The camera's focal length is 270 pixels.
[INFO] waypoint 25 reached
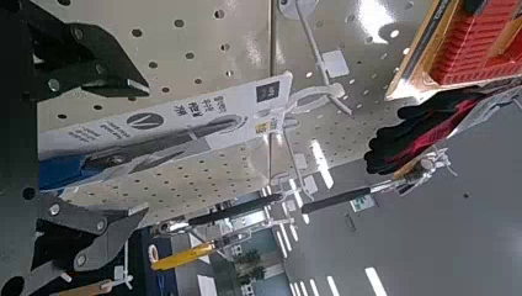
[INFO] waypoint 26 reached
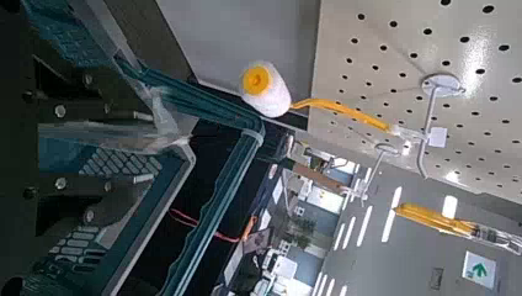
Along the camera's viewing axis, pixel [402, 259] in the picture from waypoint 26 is 3.6 m out.
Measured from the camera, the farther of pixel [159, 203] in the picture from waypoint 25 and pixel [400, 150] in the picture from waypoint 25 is pixel [159, 203] in the picture from waypoint 25.
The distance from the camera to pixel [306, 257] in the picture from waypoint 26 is 5.9 m.
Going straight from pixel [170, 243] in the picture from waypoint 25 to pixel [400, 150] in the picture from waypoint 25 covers 2.1 m.
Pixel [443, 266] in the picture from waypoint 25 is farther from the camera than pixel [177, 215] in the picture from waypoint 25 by 1.4 m.
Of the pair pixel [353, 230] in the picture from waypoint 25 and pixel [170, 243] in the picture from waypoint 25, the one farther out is pixel [353, 230] in the picture from waypoint 25.
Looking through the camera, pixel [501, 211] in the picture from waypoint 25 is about 1.4 m away.
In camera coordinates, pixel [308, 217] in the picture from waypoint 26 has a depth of 6.1 m.
